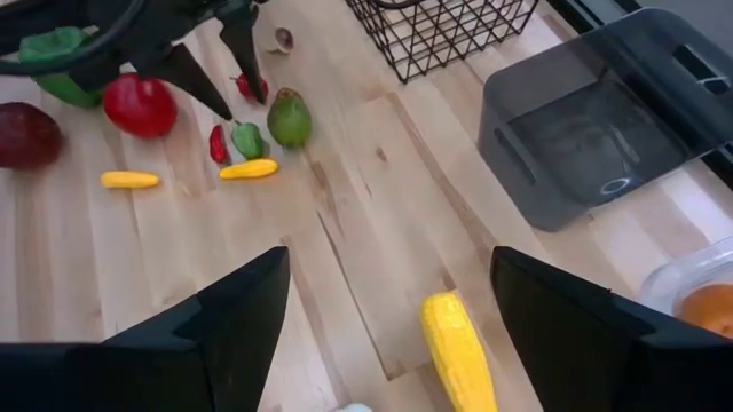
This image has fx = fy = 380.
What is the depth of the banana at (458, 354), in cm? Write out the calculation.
Actual span ≈ 3.9 cm
Endpoints: (433, 363), (482, 347)
Span in the image = √((482 − 433)² + (363 − 347)²) = 52 px
Depth = focal length × actual span ÷ span in the image = 380 × 3.9 ÷ 52 = 28.5 cm
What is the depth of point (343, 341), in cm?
31.8
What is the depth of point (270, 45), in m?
0.466
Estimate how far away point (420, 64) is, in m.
0.434
